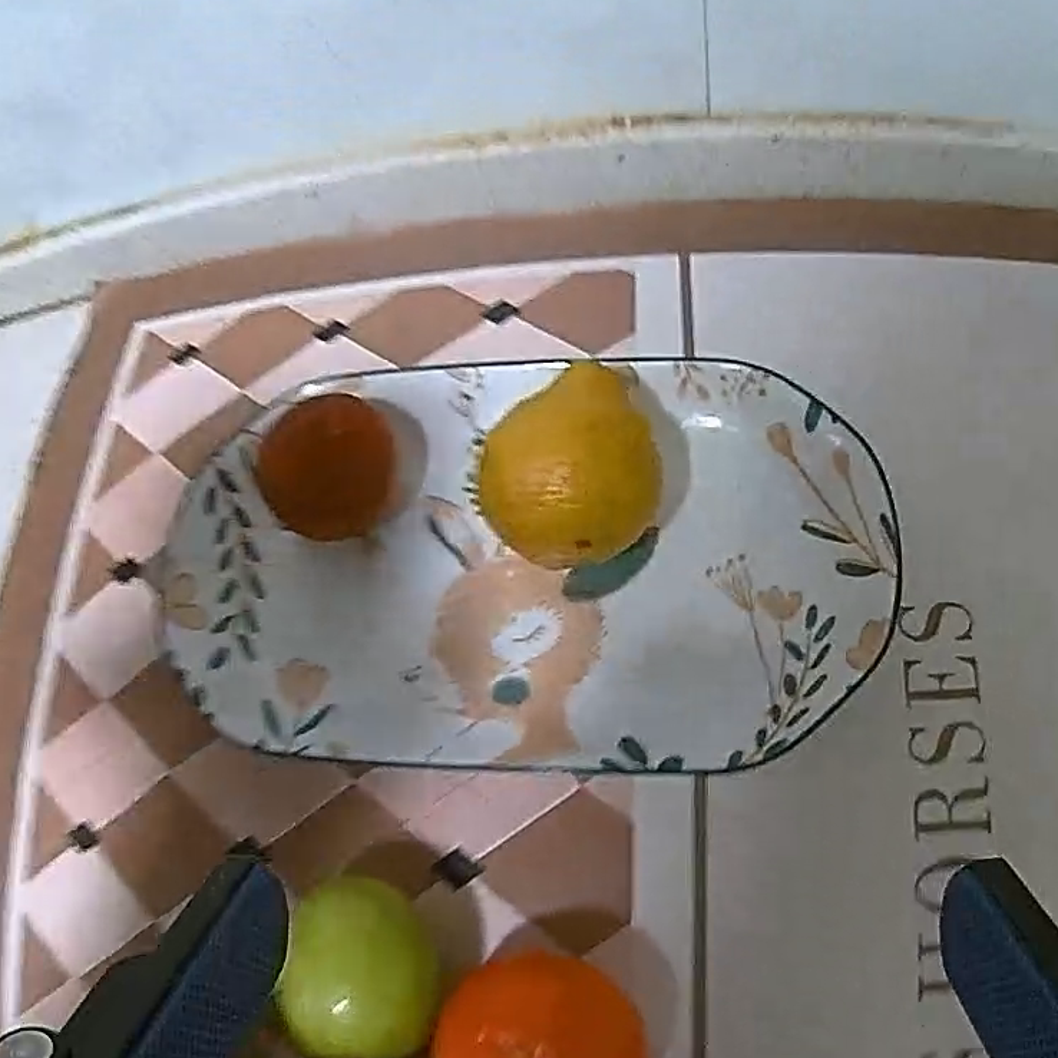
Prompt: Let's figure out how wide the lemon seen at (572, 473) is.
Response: 62 millimeters

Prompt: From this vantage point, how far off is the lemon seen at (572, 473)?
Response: 278 millimeters

